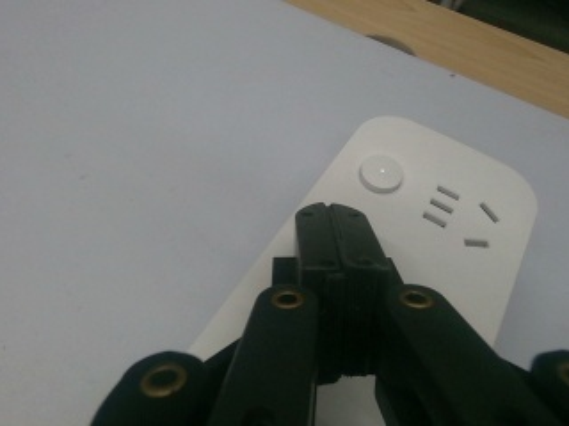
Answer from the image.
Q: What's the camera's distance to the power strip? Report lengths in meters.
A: 0.128 m.
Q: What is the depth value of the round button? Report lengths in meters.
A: 0.131 m.
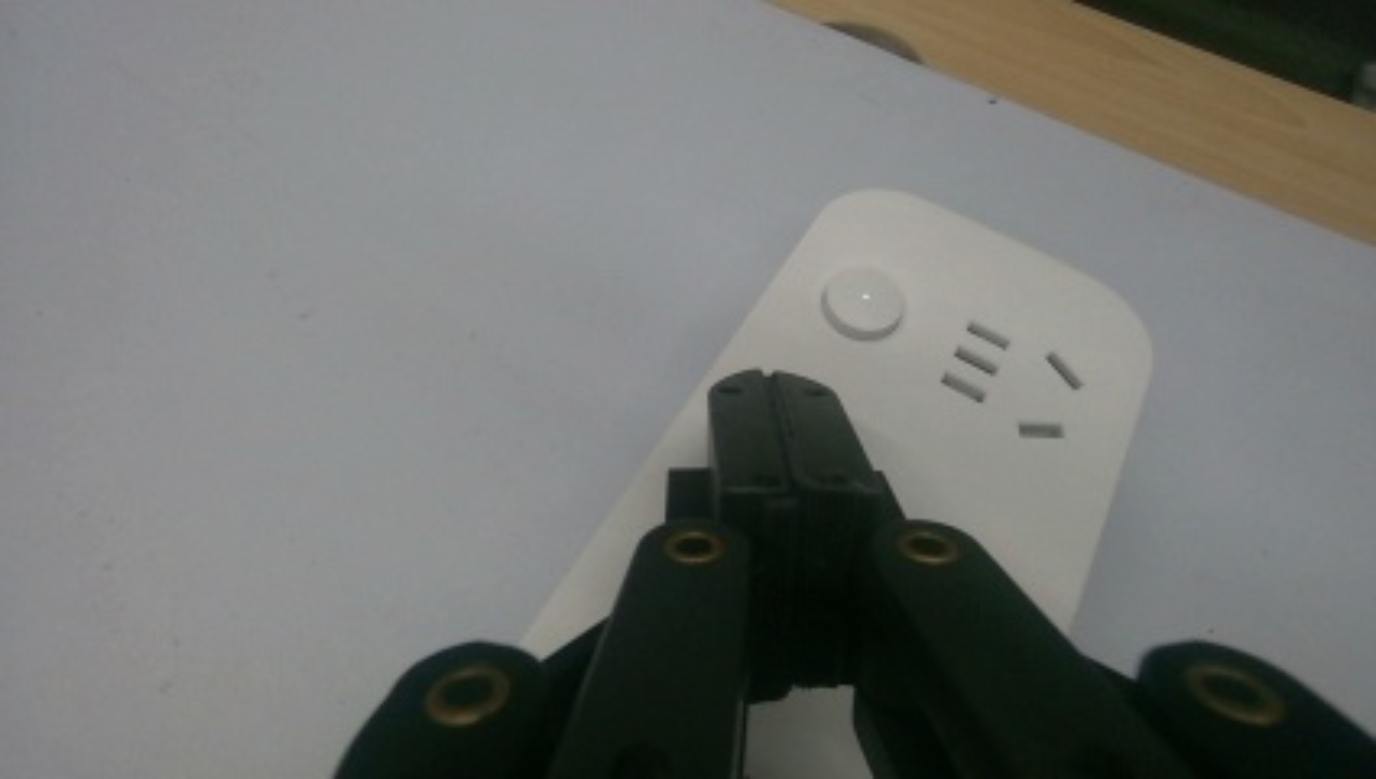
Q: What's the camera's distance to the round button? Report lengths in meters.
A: 0.127 m.
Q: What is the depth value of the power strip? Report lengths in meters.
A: 0.126 m.
